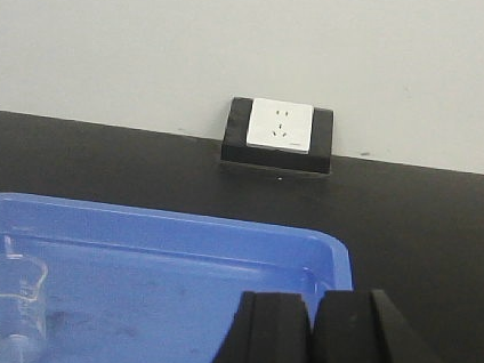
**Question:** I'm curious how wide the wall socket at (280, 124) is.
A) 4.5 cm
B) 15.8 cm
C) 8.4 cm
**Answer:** C

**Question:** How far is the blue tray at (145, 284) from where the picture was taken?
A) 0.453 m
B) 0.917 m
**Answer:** A

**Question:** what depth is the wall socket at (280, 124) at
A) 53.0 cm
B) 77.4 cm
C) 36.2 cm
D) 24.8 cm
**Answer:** B

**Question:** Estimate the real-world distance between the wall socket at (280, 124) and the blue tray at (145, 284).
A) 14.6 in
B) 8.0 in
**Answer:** A

